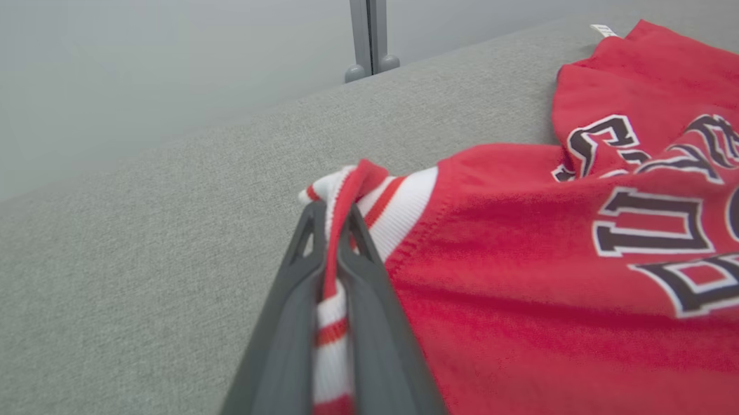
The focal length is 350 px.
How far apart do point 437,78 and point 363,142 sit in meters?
0.118

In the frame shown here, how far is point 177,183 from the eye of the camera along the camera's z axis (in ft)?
0.823

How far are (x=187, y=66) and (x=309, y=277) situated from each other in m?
0.557

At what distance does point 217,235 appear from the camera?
20.6cm

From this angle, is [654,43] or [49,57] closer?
[654,43]

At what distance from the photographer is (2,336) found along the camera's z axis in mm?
173

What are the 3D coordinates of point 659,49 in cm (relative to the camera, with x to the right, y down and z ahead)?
(23.4, -12.8, 28.1)

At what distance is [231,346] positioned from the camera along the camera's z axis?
159 mm

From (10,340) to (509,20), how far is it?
826 millimetres

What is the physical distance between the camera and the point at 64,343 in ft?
0.547

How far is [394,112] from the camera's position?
11.09 inches

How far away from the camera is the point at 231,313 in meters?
0.170

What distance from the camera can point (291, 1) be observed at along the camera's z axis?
0.501m

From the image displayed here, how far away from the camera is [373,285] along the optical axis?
74 millimetres

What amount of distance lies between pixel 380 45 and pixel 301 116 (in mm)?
384

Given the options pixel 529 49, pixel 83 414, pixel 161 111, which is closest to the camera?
pixel 83 414

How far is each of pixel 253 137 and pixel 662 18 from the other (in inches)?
17.37

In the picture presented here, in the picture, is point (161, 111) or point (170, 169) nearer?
point (170, 169)

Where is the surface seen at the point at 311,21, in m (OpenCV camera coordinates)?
(-0.092, -0.301, 0.533)

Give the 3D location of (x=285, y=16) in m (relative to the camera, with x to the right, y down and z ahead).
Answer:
(-0.130, -0.300, 0.513)

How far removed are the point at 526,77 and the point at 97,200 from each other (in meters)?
0.364

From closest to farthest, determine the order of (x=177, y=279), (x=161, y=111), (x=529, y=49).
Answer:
(x=177, y=279) < (x=529, y=49) < (x=161, y=111)
